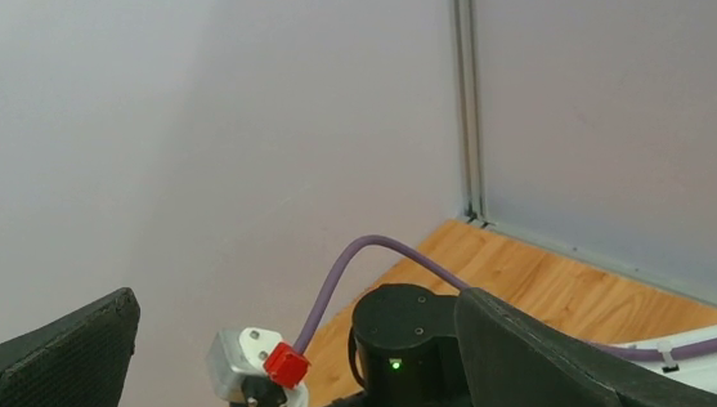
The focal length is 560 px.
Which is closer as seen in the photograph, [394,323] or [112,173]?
[394,323]

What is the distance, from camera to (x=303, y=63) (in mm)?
708

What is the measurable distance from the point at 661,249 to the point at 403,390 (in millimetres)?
698

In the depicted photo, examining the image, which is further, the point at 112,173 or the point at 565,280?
the point at 565,280

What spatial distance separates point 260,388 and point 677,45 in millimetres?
687

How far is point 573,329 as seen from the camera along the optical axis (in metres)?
0.796

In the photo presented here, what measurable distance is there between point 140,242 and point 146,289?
0.193 feet

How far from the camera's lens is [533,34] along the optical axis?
85.1 cm

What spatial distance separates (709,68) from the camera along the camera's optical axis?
2.384ft

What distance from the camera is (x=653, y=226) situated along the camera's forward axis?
0.878 meters

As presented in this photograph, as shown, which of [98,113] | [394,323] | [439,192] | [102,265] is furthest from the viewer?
[439,192]

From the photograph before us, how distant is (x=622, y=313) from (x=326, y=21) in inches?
22.35

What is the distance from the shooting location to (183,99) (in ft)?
1.957

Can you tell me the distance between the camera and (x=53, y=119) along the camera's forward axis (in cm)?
50.1

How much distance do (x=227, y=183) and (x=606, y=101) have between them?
0.547 m

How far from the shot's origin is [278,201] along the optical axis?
0.737 meters

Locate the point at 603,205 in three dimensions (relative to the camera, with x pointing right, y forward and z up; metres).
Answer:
(0.381, 0.918, -0.004)

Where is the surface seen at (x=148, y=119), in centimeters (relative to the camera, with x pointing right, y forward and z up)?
(-22.3, 57.3, 9.0)

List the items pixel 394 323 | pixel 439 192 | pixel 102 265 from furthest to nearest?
pixel 439 192, pixel 102 265, pixel 394 323

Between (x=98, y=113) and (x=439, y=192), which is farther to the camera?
(x=439, y=192)

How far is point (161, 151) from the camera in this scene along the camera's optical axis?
0.592 metres

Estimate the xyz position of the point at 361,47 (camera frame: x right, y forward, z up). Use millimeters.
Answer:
(1, 777, 215)
